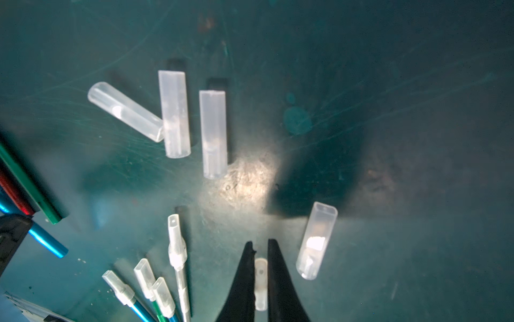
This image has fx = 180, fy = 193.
gap between jaw tips and the translucent whitish plastic cap @ (261, 278)? Measure in m. Leave out the unit. Answer: 0.016
